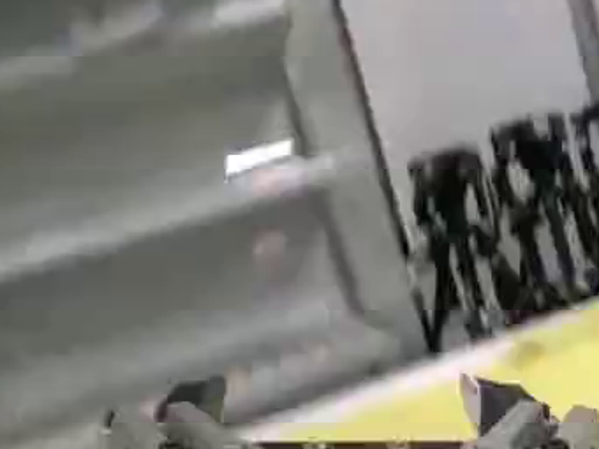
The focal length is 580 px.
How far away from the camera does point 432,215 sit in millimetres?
1374

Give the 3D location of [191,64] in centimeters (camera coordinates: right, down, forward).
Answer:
(-25.2, -37.2, 137.2)

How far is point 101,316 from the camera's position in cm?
138.8

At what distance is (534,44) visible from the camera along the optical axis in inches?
73.36

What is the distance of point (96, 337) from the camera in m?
1.384

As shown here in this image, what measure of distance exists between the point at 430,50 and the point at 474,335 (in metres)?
0.939

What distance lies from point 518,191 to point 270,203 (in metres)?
0.618

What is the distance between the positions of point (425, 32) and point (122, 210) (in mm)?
1114

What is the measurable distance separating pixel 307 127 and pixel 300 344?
1.925 ft

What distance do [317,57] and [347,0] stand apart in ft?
1.967

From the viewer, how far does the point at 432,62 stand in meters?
1.784

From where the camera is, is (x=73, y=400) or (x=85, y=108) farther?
(x=85, y=108)

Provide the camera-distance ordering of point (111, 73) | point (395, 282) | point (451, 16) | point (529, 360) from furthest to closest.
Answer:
point (451, 16), point (111, 73), point (395, 282), point (529, 360)

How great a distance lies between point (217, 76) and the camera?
58.60 inches

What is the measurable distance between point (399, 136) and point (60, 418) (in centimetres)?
117.5

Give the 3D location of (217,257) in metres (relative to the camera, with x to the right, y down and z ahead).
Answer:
(-0.203, 0.084, 1.449)

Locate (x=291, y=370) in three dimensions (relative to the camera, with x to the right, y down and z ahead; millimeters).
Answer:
(-15, 275, 1084)

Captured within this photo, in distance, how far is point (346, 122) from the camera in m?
1.145

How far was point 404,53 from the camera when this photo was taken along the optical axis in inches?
69.41

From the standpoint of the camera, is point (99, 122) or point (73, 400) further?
point (99, 122)

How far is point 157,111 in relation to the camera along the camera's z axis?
1456 mm

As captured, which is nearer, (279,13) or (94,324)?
(279,13)

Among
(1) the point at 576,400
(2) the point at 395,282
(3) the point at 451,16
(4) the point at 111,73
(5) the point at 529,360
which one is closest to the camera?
(1) the point at 576,400
